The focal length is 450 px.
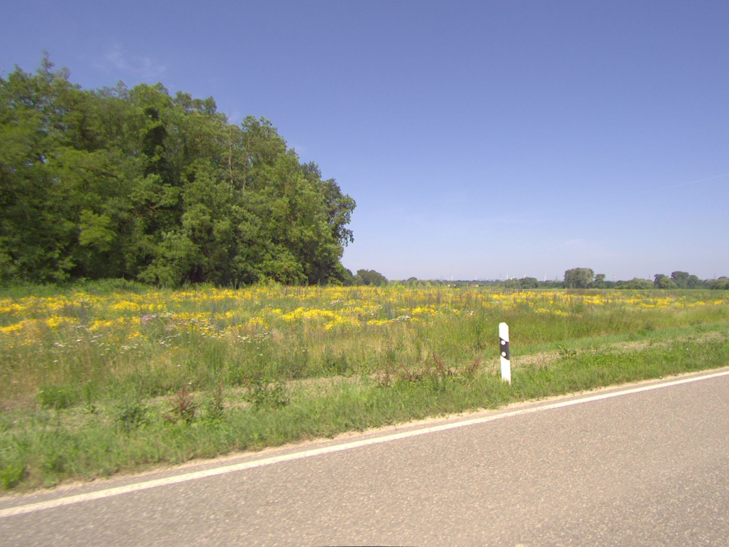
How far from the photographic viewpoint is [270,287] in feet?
120

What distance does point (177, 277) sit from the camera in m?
48.5

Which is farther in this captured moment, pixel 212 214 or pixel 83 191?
pixel 212 214

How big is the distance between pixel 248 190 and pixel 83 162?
1712 centimetres

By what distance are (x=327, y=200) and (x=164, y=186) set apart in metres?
33.4

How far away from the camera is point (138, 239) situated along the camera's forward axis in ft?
133

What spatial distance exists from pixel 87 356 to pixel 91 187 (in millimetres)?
37248

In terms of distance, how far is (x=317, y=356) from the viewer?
1040 cm

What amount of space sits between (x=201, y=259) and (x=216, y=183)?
12.6m

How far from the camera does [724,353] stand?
28.4 feet

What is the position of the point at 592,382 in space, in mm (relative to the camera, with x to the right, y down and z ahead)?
(3339, 1537, 6525)

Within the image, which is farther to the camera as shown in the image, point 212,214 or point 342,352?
point 212,214

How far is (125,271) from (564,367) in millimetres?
49368

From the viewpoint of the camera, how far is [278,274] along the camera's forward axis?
4987cm

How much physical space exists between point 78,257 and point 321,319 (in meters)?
34.8

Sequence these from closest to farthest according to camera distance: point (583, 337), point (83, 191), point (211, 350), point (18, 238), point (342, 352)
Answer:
point (211, 350) < point (342, 352) < point (583, 337) < point (18, 238) < point (83, 191)

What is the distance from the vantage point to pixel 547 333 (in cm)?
1563

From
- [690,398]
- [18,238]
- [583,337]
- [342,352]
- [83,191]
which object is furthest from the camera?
[83,191]

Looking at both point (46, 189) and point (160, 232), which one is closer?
point (46, 189)

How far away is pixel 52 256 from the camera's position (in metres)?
36.7

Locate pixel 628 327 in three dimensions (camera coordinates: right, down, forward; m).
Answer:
(11.42, 2.25, 19.22)

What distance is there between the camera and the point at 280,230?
52.2 metres

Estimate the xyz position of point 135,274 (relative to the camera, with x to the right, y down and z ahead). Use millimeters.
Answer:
(-23000, 133, 45296)
